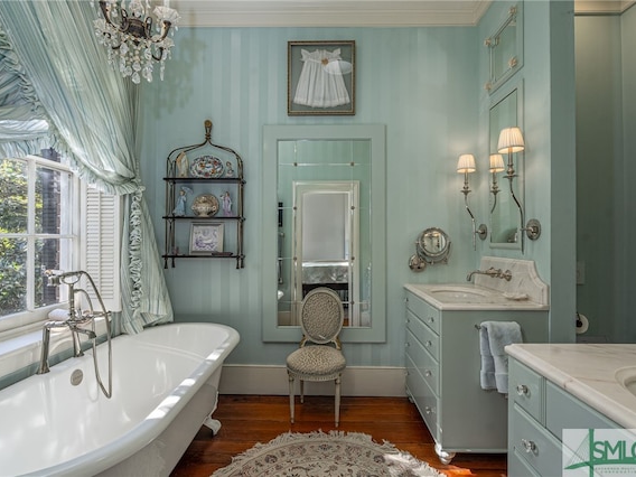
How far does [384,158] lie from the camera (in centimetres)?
279

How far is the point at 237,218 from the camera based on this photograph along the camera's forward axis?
106 inches

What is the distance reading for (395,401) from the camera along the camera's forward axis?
269cm

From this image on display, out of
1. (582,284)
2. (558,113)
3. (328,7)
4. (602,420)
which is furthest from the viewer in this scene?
(328,7)

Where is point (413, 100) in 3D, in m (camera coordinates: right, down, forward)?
(0.78, -1.13, 2.80)

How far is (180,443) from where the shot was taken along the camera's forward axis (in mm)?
1655

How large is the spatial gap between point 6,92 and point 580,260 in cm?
323

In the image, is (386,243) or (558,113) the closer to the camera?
(558,113)

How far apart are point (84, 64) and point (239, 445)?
93.4 inches

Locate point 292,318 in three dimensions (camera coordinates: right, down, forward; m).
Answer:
(-0.21, 0.66, 2.84)

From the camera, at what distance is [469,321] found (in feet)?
6.28

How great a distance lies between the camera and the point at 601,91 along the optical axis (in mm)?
2252

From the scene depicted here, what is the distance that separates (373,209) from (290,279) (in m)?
0.89

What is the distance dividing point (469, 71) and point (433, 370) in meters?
2.35

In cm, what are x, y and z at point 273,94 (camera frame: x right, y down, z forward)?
(-36, -119, 282)

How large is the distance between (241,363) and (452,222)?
2.10m

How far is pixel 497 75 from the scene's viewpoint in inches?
98.9

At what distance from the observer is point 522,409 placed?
1.20m

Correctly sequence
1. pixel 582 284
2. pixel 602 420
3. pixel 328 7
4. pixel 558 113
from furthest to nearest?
1. pixel 328 7
2. pixel 582 284
3. pixel 558 113
4. pixel 602 420

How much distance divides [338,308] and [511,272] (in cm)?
124

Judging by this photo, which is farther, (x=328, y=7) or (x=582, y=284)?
(x=328, y=7)

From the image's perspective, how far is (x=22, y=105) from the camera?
1.51m
